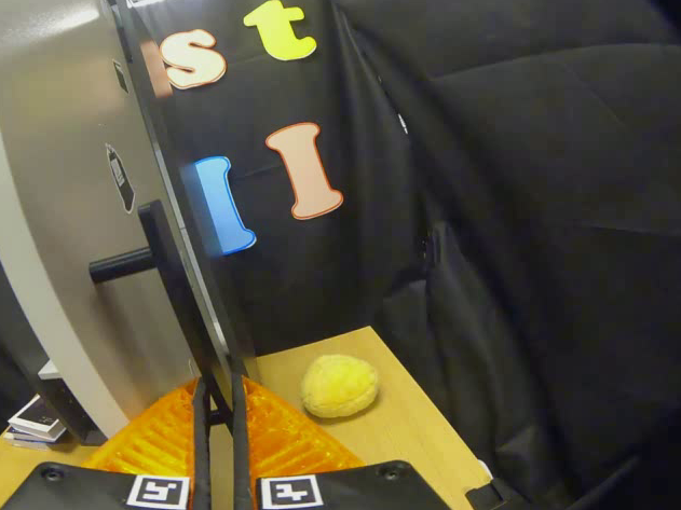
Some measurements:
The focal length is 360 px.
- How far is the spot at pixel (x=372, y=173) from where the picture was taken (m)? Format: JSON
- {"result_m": 1.035}
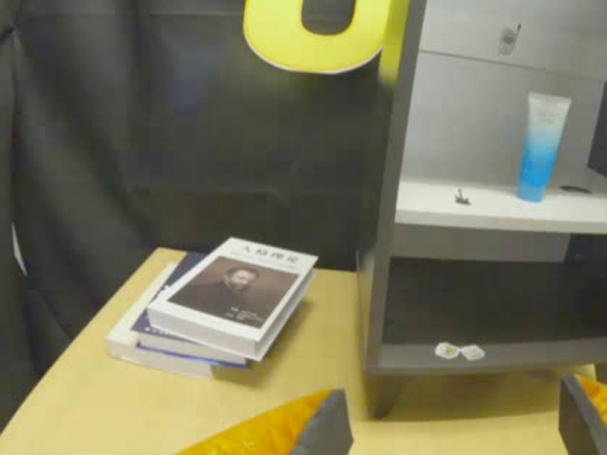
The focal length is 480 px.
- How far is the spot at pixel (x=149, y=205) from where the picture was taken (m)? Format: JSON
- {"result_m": 1.082}
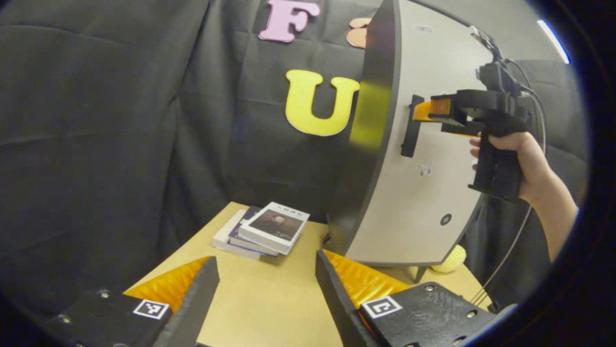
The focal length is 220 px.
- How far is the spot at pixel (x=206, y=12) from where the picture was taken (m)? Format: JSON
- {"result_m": 0.838}
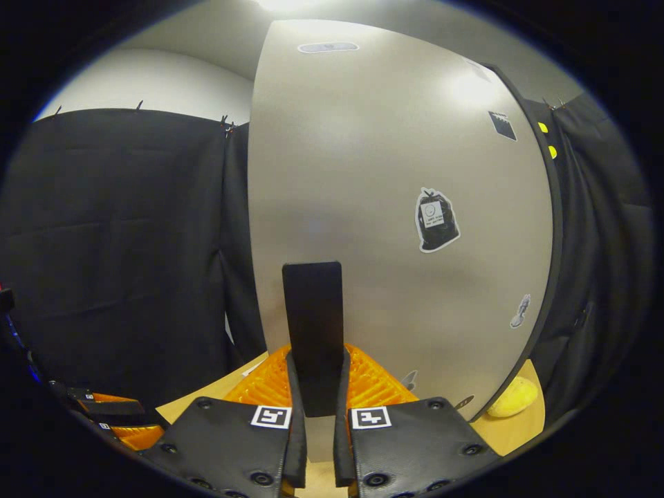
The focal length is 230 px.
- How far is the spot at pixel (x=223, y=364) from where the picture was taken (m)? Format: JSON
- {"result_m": 1.074}
